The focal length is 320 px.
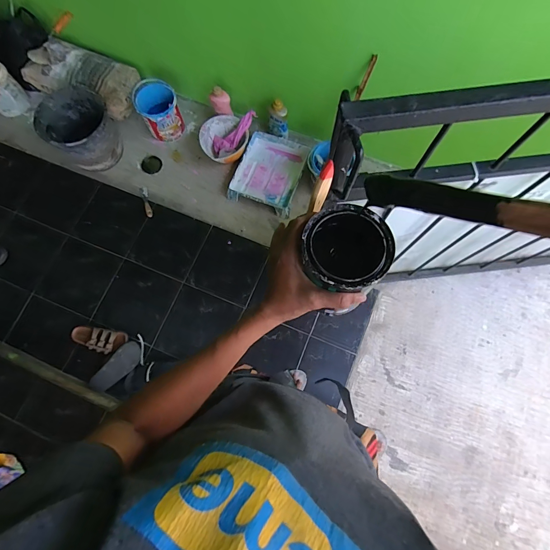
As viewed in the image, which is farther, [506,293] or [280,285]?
[506,293]

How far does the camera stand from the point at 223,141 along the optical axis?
60.14 inches

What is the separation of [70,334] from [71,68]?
125.5 cm

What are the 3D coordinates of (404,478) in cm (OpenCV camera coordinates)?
(48.7, 76.4, 121.0)

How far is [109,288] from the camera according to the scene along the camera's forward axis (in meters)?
1.41

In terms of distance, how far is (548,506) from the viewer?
1175 mm

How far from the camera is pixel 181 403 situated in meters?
0.36

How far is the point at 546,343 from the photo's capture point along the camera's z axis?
4.326 feet

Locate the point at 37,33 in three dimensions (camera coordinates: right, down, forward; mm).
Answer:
(-1104, -1125, 1500)

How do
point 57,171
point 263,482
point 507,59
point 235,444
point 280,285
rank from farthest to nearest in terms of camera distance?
point 57,171 > point 507,59 > point 280,285 > point 235,444 > point 263,482

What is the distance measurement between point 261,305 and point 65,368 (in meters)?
1.33

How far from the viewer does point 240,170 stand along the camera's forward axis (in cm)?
151.6

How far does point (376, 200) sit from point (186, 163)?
4.872 feet

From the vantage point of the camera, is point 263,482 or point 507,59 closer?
point 263,482

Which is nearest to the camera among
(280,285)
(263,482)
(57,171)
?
(263,482)

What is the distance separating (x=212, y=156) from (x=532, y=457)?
179.6 cm

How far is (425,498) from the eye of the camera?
119.7 centimetres

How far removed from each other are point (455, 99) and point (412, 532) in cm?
47.7

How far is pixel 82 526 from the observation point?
0.17m

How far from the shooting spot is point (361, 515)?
0.22 metres

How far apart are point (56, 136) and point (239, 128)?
2.721 ft

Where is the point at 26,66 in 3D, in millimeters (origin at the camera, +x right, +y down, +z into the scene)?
(-1216, -1020, 1577)
